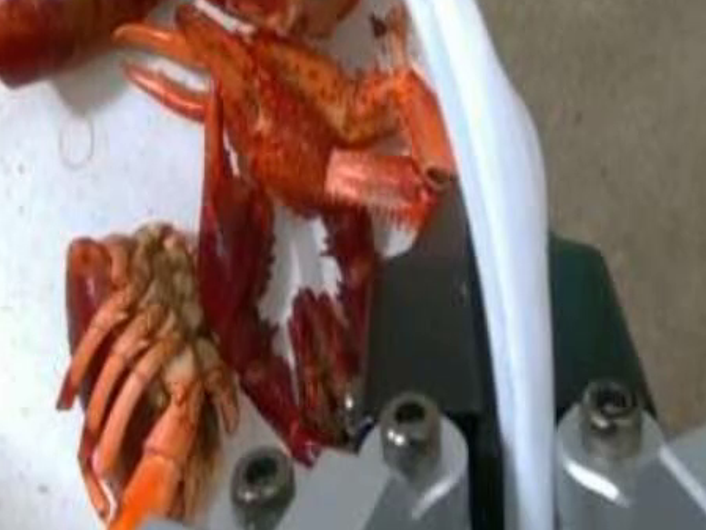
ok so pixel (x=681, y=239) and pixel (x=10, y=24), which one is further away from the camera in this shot pixel (x=681, y=239)
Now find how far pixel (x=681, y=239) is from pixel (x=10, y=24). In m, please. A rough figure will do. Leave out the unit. 0.64
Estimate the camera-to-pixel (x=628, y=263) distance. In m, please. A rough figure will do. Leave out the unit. 0.71
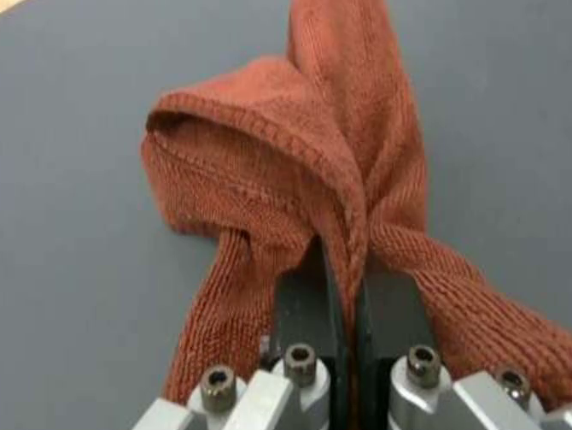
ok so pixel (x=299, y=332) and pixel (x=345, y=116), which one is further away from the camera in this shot pixel (x=345, y=116)
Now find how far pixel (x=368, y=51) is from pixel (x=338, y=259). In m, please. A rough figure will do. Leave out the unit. 0.07
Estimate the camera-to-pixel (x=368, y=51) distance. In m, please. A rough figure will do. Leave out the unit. 0.17
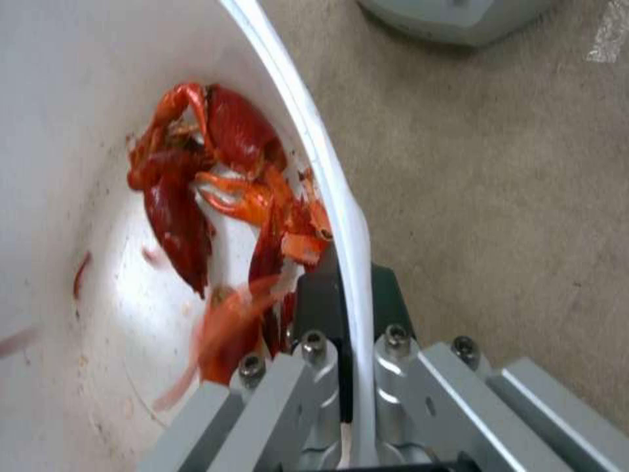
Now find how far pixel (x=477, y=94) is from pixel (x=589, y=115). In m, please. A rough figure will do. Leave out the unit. 0.20
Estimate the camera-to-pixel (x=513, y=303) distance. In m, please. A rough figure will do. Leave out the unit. 0.66
